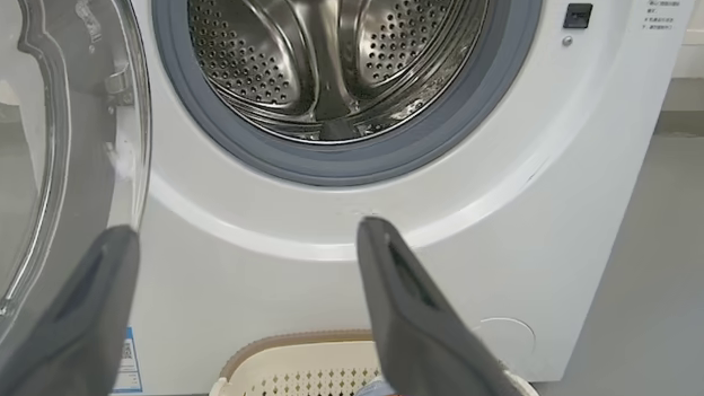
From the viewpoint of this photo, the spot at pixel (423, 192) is 55.9 centimeters away.
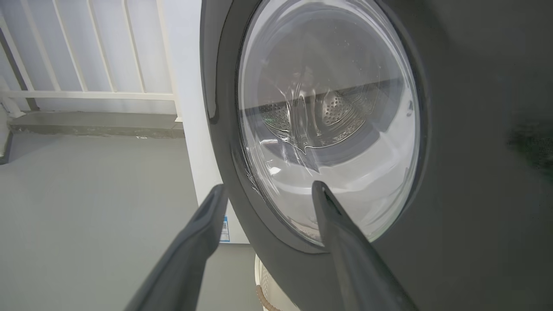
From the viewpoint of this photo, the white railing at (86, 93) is 119.1 centimeters away.
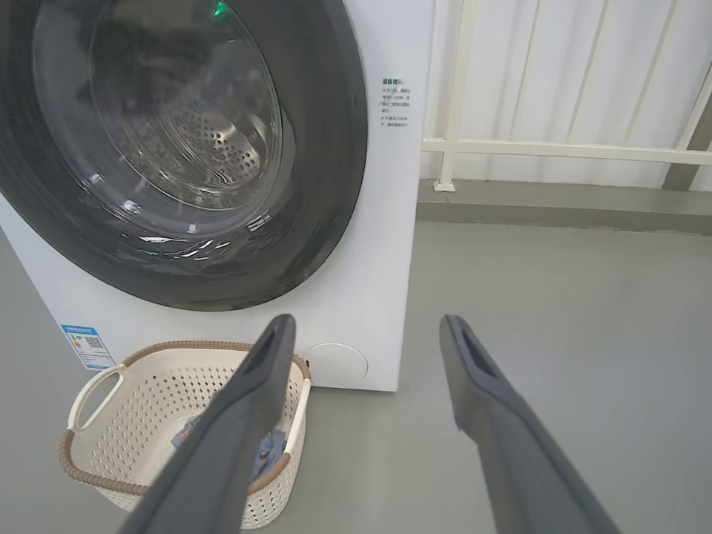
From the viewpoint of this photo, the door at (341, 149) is 35.6 centimeters away.
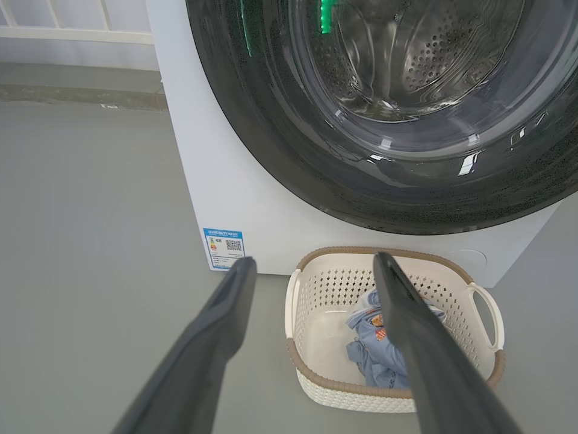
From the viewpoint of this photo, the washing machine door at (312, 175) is 37.9 centimeters away.
